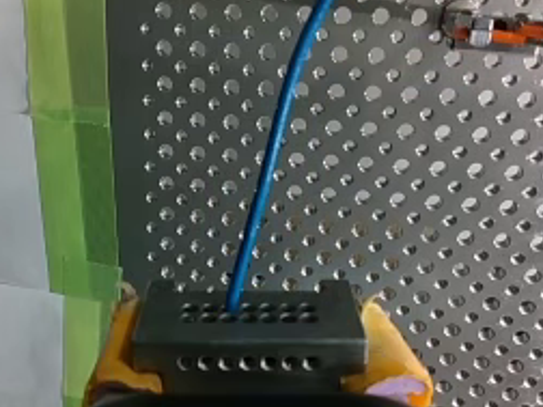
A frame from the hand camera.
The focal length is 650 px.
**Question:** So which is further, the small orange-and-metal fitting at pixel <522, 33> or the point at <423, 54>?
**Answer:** the point at <423, 54>

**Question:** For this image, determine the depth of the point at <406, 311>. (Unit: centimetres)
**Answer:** 40.5 cm

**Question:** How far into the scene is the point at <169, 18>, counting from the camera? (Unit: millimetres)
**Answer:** 369 mm

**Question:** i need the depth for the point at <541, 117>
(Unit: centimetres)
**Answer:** 36.4 cm

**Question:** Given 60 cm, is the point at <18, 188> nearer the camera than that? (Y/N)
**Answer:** Y

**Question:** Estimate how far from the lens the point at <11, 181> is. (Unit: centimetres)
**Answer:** 41.1 cm

